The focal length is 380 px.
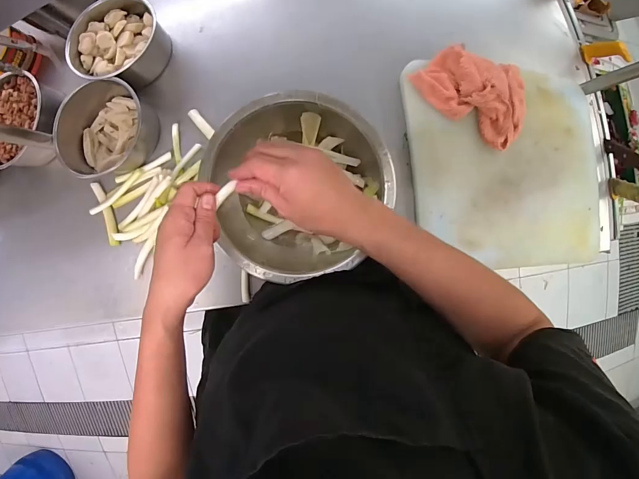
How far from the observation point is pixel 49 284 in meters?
1.209

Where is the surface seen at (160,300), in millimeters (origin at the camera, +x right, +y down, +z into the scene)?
(-154, 57, 340)

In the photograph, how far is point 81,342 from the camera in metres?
1.478

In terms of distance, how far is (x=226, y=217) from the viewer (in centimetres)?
54.5

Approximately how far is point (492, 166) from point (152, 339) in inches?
21.67

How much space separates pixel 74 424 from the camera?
1497mm

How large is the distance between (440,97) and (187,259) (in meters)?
0.437

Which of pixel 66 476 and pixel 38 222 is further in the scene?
pixel 66 476

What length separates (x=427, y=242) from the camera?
1.264ft

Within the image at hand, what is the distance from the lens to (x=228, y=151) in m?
0.550

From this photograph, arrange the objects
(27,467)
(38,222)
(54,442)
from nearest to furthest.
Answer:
(38,222) → (27,467) → (54,442)

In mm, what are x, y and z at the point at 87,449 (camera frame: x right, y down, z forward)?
(-1196, 1085, 1465)

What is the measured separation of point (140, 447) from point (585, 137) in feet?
2.856

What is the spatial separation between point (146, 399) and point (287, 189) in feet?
0.855

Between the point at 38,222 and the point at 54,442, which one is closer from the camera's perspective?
the point at 38,222

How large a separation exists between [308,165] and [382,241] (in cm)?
10.8

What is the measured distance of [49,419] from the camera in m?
1.505

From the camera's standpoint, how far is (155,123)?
566 millimetres

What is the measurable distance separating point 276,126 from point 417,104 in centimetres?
22.2

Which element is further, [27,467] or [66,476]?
[66,476]

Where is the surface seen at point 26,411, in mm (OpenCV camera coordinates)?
(-1673, 957, 1502)

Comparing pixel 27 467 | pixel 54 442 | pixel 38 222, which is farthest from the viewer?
pixel 54 442

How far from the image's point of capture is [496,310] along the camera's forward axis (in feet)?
1.190
